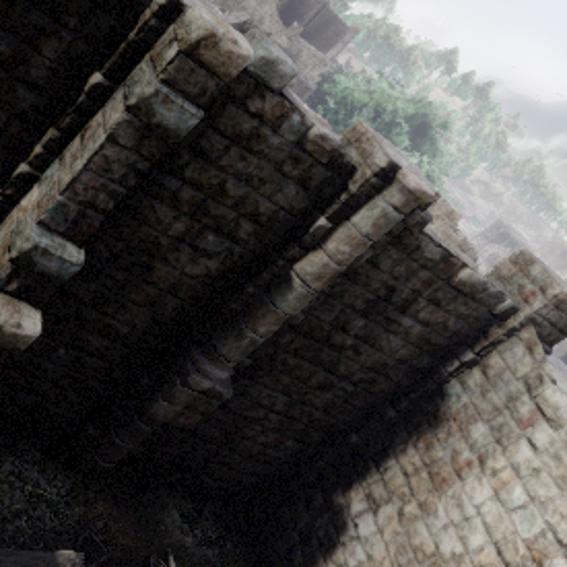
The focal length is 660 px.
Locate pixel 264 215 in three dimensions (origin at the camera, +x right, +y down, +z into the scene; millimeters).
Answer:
(-349, -1138, 10585)

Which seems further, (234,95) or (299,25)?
(299,25)

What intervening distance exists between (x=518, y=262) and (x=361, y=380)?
3855 millimetres

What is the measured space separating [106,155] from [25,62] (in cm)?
167

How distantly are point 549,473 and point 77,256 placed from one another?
28.8ft

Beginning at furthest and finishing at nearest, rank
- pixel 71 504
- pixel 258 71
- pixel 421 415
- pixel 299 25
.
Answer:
1. pixel 299 25
2. pixel 421 415
3. pixel 71 504
4. pixel 258 71

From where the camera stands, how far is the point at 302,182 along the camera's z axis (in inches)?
407

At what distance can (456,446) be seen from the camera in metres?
13.6

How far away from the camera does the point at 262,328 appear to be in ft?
37.3

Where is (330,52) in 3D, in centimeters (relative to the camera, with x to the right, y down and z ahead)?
(515, -2671, 7464)

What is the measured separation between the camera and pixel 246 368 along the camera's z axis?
12.9 metres

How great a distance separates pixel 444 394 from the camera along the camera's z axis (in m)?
14.2

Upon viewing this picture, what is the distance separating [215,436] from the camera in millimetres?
14066

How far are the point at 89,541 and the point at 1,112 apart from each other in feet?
24.8

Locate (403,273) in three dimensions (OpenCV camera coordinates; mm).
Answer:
(2019, -275, 12310)

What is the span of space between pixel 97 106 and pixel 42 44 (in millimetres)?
1049

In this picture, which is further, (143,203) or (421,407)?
(421,407)

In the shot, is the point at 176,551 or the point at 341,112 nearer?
the point at 176,551

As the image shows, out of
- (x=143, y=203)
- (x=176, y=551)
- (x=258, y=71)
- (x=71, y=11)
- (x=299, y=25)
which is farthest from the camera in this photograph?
(x=299, y=25)

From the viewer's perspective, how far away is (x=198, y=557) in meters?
14.0

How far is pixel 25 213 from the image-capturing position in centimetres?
835

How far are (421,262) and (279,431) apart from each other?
15.9 feet

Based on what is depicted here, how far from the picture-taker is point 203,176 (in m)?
9.75
